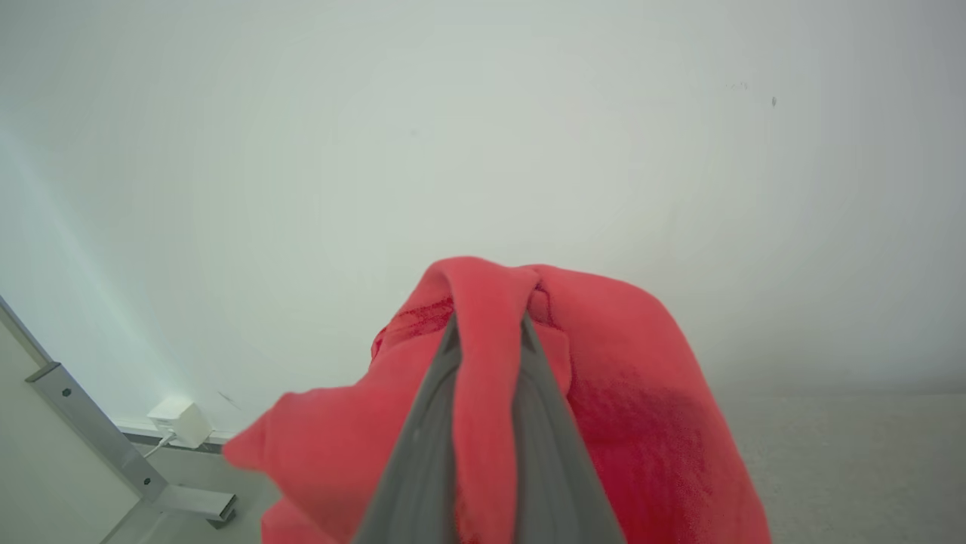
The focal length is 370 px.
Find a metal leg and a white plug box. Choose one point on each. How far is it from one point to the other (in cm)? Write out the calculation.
Metal leg: pixel (113, 445), depth ≈ 57.0 cm
White plug box: pixel (180, 421), depth ≈ 70.7 cm
Difference across the image ≈ 1.7 cm
Depth difference = 70.7 - 57.0 = 13.7 cm
Straight-line distance = √(difference across the image² + depth difference²) = √(1.7² + 13.7²) = 13.8 cm
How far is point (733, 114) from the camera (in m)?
0.333
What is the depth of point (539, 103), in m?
0.368
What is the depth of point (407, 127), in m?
0.406
